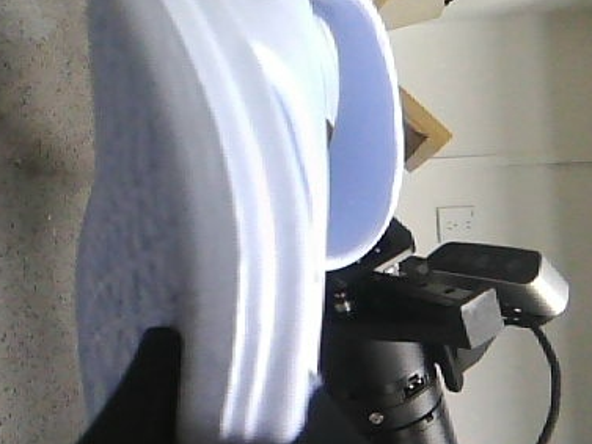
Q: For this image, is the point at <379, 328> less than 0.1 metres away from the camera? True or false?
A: False
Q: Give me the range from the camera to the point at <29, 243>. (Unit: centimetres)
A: 43.5 centimetres
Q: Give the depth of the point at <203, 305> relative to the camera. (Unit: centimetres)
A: 9.2 centimetres
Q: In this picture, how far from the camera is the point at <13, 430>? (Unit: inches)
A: 16.2 inches
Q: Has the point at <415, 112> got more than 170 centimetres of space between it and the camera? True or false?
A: False
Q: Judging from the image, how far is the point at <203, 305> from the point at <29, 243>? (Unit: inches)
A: 14.6 inches
